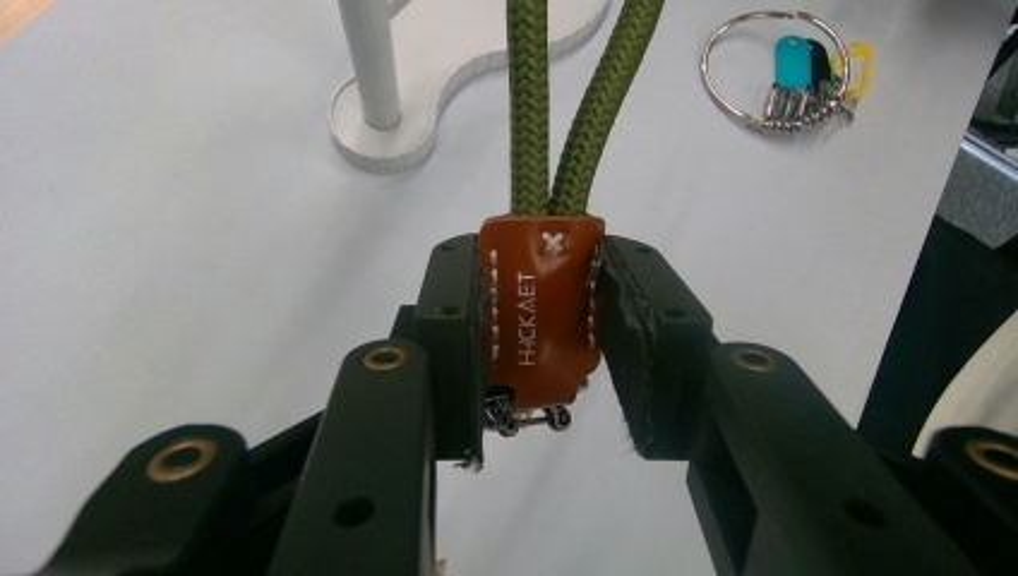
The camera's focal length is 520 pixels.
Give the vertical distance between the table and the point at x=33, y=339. ~0 millimeters.
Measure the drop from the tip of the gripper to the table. ~165 millimeters.
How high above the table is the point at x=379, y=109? ~28 millimeters.
